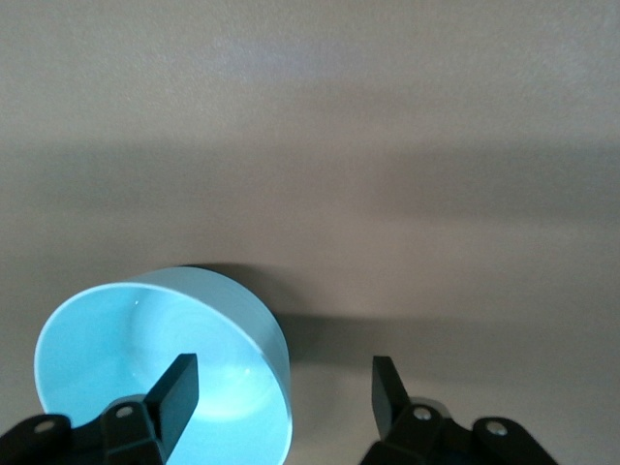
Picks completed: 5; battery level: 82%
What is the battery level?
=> The battery level is 82%.
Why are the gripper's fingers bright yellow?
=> The gripper's fingers are actually black, not yellow.
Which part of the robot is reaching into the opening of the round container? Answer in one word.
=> Finger
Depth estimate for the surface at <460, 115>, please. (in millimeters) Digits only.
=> 150
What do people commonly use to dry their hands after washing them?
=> A towel
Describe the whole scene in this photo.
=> A light blue, round, open container lies tilted on a plain greyish surface, with its opening facing the camera. Two black gripper fingers come in from the bottom edge, one of them overlapping the container's opening. Soft shadows stretch across the otherwise empty surface.
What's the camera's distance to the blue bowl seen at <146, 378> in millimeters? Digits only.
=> 206
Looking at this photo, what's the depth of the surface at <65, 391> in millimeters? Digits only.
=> 177
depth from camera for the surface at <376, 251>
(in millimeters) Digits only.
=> 172
